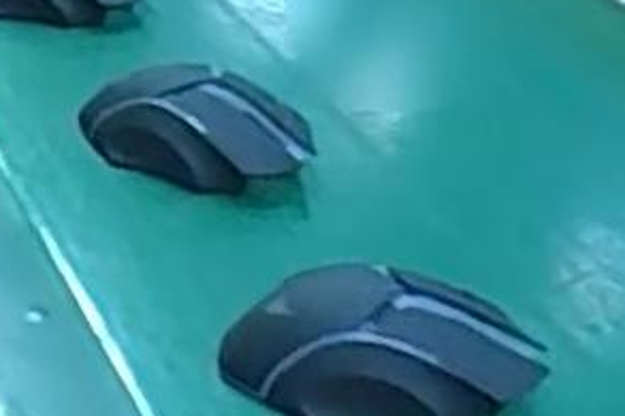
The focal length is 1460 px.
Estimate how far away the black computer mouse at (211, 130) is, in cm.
70.0
